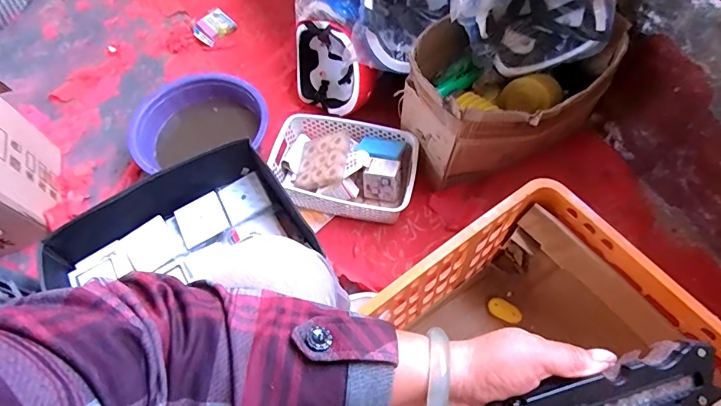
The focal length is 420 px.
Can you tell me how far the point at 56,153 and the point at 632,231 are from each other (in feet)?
4.286

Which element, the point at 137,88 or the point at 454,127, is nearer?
the point at 454,127

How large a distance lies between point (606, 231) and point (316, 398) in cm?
46.8

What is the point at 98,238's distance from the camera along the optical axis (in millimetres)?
788

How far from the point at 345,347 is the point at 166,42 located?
1.195 m

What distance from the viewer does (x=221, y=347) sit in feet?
0.892

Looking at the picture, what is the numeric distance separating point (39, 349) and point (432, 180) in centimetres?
76.8

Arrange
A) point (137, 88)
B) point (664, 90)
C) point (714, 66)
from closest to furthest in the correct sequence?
point (714, 66)
point (664, 90)
point (137, 88)

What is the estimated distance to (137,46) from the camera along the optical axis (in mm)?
1203

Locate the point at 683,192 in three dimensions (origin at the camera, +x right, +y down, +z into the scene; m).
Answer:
(0.637, -0.020, 0.837)

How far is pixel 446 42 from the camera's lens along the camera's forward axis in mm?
841

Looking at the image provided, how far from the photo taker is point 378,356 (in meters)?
0.275

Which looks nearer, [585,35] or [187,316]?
[187,316]

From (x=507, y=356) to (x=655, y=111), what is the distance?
0.758 meters

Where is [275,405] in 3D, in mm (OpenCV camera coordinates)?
(-54, 129, 271)

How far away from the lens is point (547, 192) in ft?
1.956

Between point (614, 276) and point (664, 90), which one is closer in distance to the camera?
point (614, 276)

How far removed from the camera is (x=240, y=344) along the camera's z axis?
0.273m

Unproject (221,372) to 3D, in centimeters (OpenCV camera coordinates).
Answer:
(-8.8, 10.7, 26.9)

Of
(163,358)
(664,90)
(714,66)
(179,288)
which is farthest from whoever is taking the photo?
(664,90)

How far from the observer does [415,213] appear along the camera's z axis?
0.895 m

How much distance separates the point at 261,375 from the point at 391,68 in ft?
2.382

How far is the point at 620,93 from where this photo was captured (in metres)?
0.866
